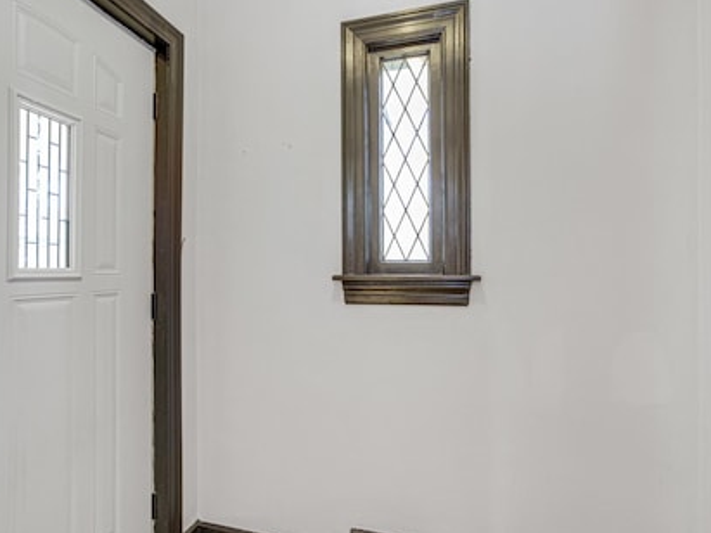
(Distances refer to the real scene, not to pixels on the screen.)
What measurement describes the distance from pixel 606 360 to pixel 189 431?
1612 mm

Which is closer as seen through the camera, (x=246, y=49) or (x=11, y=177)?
(x=11, y=177)

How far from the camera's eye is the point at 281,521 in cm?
213

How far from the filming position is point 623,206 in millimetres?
1858

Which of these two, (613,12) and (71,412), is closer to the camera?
(71,412)

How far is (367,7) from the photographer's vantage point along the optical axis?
206 centimetres

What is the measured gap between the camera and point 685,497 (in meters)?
1.81

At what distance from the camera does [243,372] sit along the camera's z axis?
2.18 meters

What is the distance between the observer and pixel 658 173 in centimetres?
184

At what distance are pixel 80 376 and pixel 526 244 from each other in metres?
1.58

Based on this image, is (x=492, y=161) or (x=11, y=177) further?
(x=492, y=161)

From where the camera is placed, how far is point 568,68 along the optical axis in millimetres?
1903

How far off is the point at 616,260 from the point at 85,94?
1838mm

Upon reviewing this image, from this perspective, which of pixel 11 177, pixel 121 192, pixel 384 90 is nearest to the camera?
pixel 11 177

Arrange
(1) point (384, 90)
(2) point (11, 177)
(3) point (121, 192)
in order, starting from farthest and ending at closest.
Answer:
(1) point (384, 90)
(3) point (121, 192)
(2) point (11, 177)

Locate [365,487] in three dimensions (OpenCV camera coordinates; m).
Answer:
(0.03, 0.87, 2.05)

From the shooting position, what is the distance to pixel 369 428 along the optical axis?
2.05 metres

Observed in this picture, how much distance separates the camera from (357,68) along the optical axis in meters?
2.06

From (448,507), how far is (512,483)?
0.25 metres

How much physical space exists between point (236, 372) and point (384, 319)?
695 millimetres

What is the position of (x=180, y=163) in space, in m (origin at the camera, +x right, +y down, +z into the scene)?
(-0.72, -0.42, 2.03)

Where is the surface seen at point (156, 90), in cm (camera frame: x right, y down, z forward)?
(-80, -70, 197)

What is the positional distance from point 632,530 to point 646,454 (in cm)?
26
